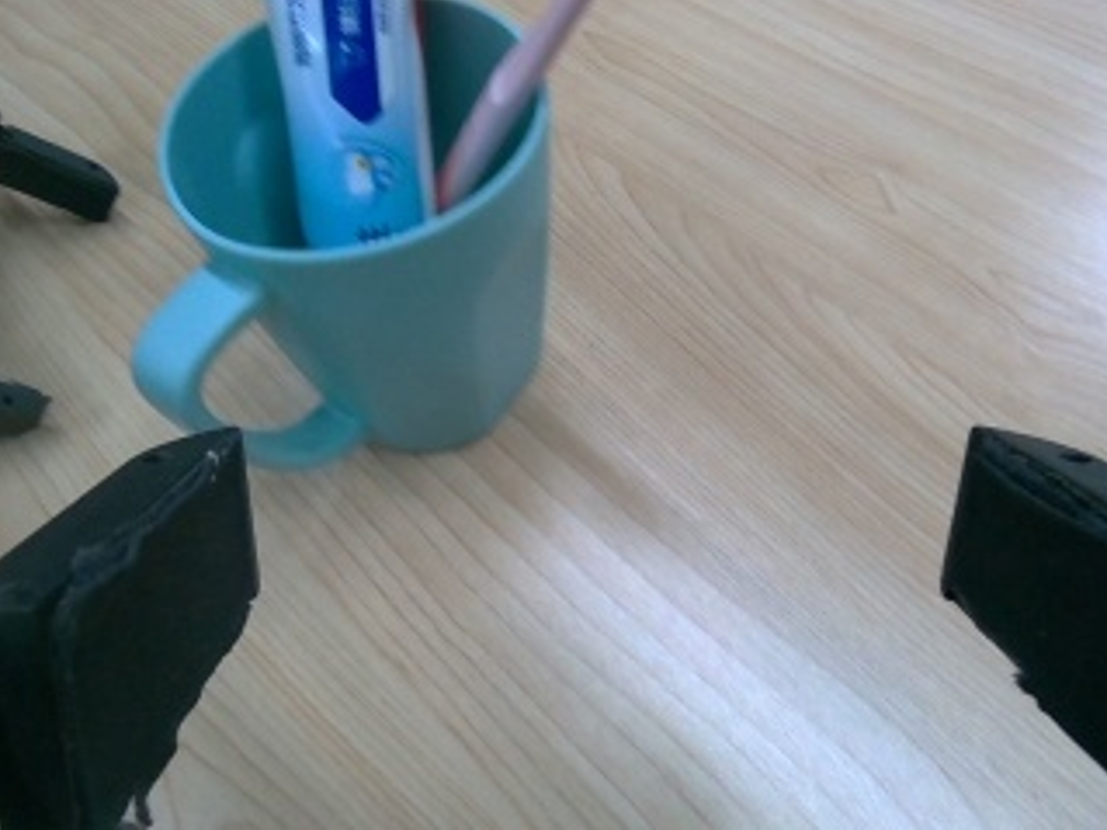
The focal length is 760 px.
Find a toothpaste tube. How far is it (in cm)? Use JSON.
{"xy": [348, 46], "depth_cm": 15.7}
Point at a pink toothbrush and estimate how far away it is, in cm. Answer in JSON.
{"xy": [522, 71], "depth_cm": 15.8}
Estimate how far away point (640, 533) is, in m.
0.22
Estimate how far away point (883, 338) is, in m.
0.24
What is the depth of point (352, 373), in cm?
18.7
